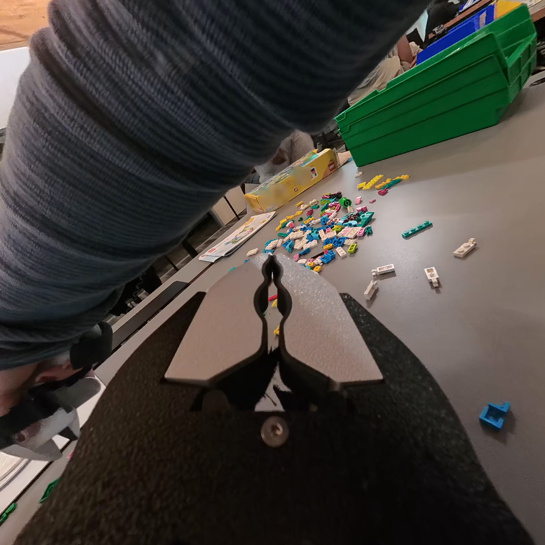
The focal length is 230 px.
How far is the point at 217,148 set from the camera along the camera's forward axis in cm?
11.0

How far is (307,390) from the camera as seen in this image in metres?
0.071

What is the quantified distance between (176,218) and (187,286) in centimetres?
43.6

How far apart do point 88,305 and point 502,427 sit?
269 mm

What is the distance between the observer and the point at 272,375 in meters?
0.210

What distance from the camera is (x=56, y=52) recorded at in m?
0.083

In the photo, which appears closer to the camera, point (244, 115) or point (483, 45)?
point (244, 115)

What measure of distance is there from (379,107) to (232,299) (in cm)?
56.1

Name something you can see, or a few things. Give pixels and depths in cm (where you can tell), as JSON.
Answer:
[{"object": "yellow box", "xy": [291, 180]}, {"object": "booklet", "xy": [239, 236]}, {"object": "grey sleeve", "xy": [132, 132], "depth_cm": 9.5}]

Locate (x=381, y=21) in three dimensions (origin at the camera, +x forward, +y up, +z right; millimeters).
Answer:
(80, 87, 38)

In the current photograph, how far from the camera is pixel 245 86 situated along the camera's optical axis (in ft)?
0.297

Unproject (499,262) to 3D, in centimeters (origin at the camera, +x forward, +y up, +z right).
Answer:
(18.6, 0.8, 18.5)

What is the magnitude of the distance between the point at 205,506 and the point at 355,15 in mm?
140

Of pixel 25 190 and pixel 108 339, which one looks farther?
pixel 108 339

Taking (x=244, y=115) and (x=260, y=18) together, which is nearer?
(x=260, y=18)

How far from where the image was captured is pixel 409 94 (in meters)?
0.420

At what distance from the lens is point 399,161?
0.475 m

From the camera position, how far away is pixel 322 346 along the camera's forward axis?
73 millimetres
